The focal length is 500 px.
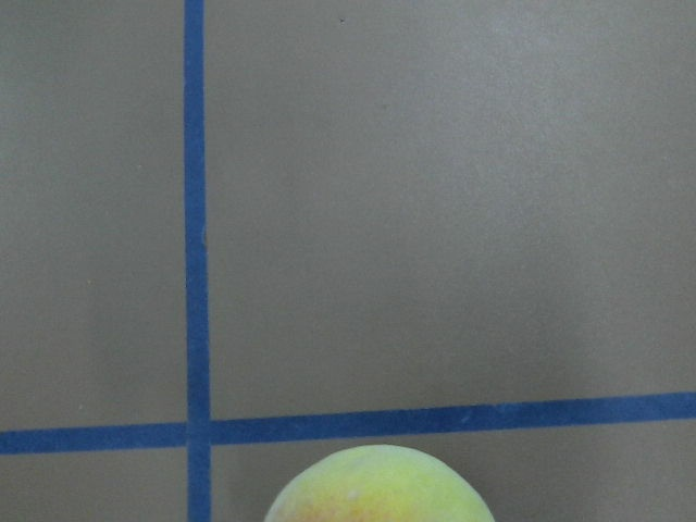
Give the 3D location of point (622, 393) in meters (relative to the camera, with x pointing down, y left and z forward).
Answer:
(0.052, -0.106, 0.194)

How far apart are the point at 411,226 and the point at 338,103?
0.221ft

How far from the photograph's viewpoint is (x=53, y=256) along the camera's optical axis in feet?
0.762

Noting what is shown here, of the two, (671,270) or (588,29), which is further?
(588,29)

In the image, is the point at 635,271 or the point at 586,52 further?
the point at 586,52

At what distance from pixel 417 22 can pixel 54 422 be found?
0.796 feet

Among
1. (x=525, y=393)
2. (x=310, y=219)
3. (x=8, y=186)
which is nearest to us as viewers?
(x=525, y=393)

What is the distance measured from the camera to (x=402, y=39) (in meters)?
0.234

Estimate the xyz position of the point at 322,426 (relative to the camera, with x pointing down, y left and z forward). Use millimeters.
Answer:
(68, 10, 204)

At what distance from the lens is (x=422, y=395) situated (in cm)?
20.2

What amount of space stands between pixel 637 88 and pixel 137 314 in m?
0.240

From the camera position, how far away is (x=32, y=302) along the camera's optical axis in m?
0.229

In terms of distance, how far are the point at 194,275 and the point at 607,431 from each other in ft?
0.592

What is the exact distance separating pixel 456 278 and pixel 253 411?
0.101 metres

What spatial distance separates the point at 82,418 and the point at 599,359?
0.710 ft

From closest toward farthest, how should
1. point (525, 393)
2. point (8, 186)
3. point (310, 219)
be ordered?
point (525, 393) → point (310, 219) → point (8, 186)

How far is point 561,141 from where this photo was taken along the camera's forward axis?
0.216m

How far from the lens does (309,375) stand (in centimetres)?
20.8

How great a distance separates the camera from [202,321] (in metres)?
0.218

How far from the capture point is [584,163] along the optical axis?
213mm

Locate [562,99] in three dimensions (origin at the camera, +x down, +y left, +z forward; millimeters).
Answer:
(-70, -94, 220)

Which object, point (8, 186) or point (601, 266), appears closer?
point (601, 266)

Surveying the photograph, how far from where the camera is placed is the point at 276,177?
227 mm
